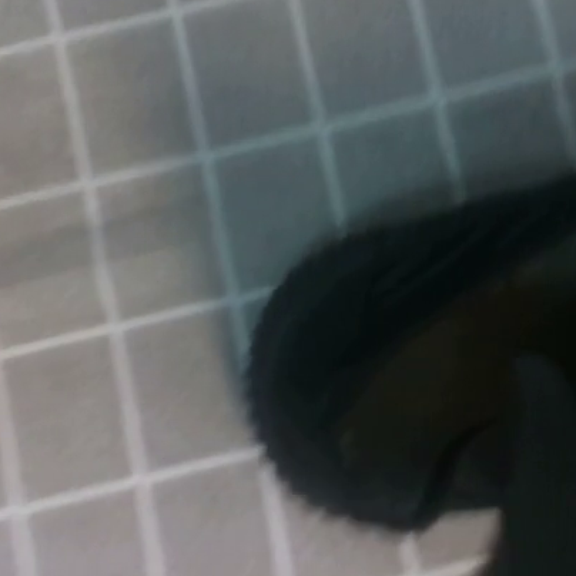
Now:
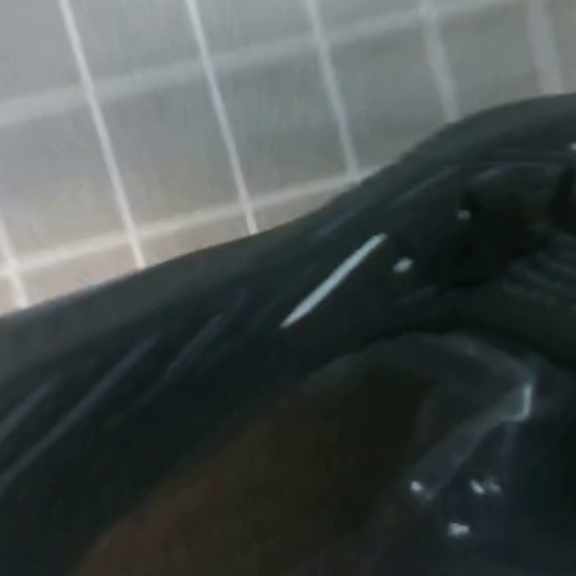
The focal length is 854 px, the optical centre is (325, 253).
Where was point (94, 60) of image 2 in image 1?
[325, 92]
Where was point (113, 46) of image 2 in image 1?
[344, 77]
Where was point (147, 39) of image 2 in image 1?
[377, 70]
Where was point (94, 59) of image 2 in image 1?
[325, 90]
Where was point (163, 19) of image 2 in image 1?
[393, 49]
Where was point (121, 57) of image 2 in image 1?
[351, 88]
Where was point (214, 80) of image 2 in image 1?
[442, 110]
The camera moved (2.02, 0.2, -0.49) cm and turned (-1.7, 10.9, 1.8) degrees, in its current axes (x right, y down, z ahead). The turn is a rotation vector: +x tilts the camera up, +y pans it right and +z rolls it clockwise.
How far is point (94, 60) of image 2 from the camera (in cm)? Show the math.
Same point in image 1: (325, 92)
Lens distortion: small
Corrected for the turn = (325, 92) rotated by (1.7, -10.9, -1.8) degrees = (154, 65)
Disparity in x = 154 - 94 = 60 px
Pixels from centre = 154 - 325 = -171 px
Depth = (focal length * move right - pixels from centre * move ahead) / disparity = (854 * 2.02 - (-171) * (-0.49)) / 60 = (1725.08 - 83.79) / 60 = 1641.29 / 60 = 27.4 cm
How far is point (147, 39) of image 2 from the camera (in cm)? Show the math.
Same point in image 1: (377, 70)
Lens distortion: small
Corrected for the turn = (377, 70) rotated by (1.7, -10.9, -1.8) degrees = (207, 43)
Disparity in x = 207 - 147 = 60 px
Pixels from centre = 207 - 325 = -118 px
Depth = (focal length * move right - pixels from centre * move ahead) / disparity = (854 * 2.02 - (-118) * (-0.49)) / 60 = (1725.08 - 57.82) / 60 = 1667.26 / 60 = 27.8 cm
